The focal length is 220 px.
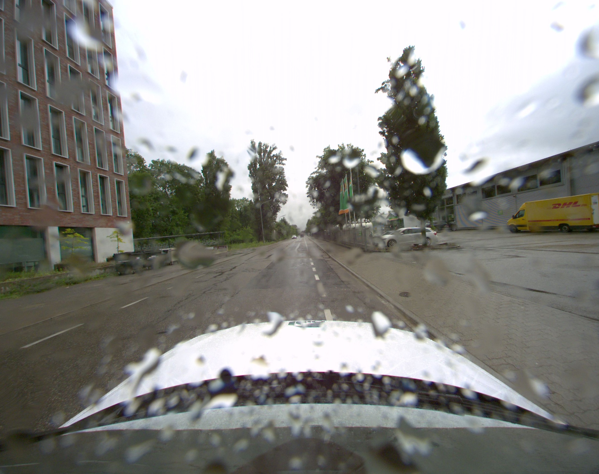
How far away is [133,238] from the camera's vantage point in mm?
18926

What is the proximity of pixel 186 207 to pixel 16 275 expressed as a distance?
49280 mm

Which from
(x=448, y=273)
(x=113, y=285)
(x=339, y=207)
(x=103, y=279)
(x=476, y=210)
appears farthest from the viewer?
(x=476, y=210)

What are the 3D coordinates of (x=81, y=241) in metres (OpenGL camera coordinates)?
(-12.63, -0.29, -12.74)

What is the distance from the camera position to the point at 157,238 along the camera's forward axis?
161 ft

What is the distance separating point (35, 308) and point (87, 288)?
131 inches

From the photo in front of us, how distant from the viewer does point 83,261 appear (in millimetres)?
12643

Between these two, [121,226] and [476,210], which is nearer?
[121,226]

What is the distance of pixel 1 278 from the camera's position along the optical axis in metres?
9.54

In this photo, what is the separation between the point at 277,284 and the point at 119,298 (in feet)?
17.4

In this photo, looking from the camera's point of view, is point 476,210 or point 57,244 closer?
point 57,244

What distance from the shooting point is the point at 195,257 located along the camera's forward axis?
25106mm

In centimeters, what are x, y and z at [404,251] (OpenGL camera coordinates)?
(625, -99, -1384)

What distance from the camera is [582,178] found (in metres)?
19.7

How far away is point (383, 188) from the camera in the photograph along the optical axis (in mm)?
15963

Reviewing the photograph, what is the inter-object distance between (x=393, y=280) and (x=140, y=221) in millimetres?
46578

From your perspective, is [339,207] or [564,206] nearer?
[564,206]

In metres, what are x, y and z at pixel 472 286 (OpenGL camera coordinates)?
(3.85, -1.15, -5.11)

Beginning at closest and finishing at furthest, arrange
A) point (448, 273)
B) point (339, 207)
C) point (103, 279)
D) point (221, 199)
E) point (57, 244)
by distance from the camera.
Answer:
point (448, 273)
point (103, 279)
point (57, 244)
point (339, 207)
point (221, 199)

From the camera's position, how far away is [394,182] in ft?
53.3

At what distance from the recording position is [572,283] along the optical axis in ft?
15.4

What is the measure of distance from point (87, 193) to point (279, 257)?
557 inches

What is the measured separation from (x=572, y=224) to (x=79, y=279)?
3099 cm
